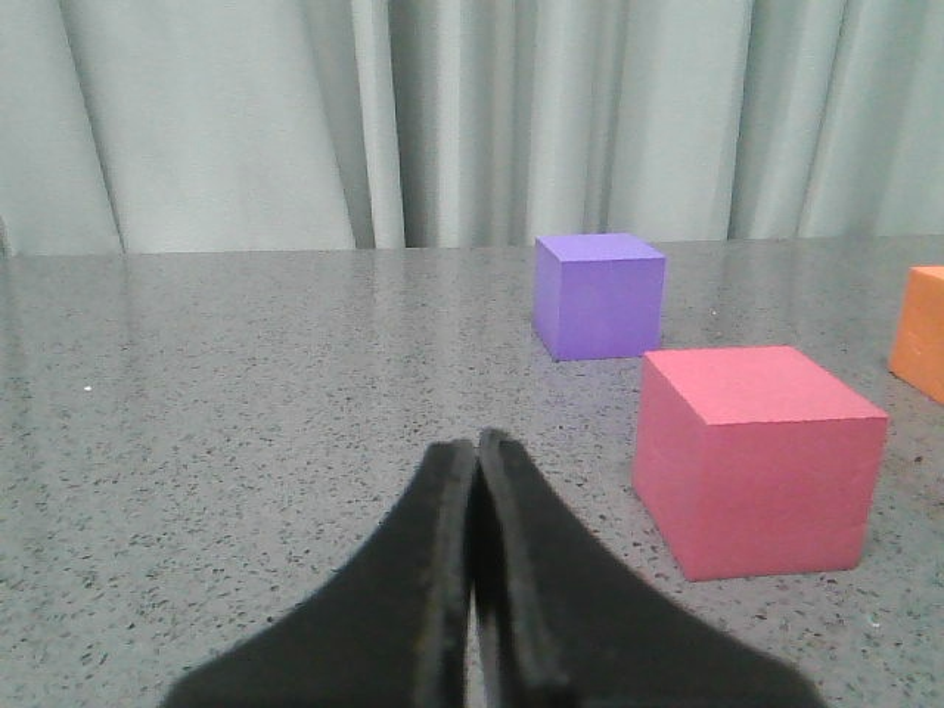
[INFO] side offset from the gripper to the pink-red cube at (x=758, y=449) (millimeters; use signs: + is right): +93
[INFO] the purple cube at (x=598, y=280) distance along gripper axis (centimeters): 29
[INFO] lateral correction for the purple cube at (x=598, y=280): right
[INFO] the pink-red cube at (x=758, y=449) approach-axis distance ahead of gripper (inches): 4
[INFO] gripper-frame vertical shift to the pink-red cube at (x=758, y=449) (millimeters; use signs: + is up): -47
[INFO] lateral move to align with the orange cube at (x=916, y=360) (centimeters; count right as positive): +24
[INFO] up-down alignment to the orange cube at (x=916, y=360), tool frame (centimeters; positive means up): -8
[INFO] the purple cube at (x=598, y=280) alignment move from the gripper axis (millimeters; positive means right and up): [+74, -47]
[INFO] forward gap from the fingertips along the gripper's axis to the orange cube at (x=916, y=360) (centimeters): 25
